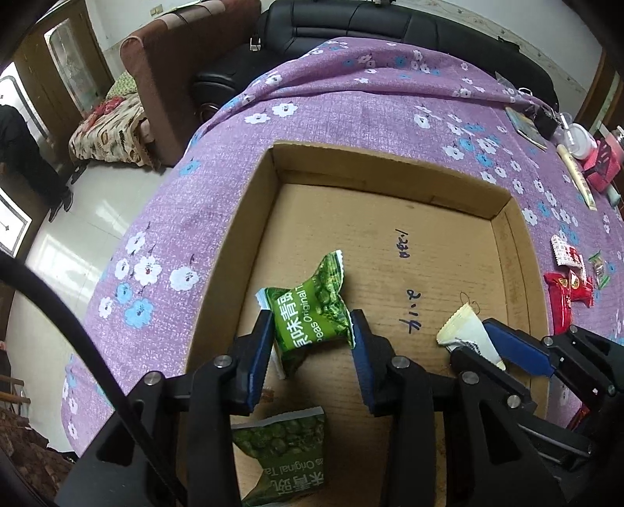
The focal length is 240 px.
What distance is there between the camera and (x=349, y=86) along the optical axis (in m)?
0.244

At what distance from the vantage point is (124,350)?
0.394 ft

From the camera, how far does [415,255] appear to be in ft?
0.502

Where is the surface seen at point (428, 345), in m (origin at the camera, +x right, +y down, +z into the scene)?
(0.072, 0.053, 0.126)

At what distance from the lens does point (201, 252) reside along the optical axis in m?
0.155

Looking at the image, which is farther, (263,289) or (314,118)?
(314,118)

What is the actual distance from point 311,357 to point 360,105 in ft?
0.850

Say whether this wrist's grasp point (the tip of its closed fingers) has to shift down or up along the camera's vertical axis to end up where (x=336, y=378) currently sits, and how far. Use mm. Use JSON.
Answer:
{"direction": "down", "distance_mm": 32}

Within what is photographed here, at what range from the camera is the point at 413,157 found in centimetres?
20.1

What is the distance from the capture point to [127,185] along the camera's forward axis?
1.249m

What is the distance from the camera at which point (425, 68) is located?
0.309 metres

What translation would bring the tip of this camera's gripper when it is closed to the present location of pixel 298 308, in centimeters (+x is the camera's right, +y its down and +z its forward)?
(-0.5, -1.1, -2.1)

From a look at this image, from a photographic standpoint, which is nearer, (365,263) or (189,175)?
(365,263)

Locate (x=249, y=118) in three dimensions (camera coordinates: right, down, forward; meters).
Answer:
(-0.065, -0.150, 0.222)

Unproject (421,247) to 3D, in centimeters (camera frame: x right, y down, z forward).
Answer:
(7.8, -0.7, 15.6)

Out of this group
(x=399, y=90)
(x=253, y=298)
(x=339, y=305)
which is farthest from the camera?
(x=399, y=90)

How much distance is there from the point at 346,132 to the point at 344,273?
0.485 ft

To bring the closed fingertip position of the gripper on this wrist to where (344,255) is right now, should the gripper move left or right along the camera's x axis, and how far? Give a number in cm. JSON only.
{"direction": "right", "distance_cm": 2.3}

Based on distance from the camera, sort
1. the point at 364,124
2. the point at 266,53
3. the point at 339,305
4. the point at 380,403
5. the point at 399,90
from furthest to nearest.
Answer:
the point at 266,53 > the point at 399,90 > the point at 364,124 > the point at 339,305 > the point at 380,403

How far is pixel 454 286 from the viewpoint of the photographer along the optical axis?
0.143 metres

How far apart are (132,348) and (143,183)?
157.3 centimetres

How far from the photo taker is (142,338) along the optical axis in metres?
0.126

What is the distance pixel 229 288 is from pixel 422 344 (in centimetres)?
11.8

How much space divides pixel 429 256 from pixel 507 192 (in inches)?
3.72

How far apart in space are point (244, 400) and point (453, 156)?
10.69 inches

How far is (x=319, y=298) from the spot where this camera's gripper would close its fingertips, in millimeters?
23

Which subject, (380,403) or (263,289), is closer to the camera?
(380,403)
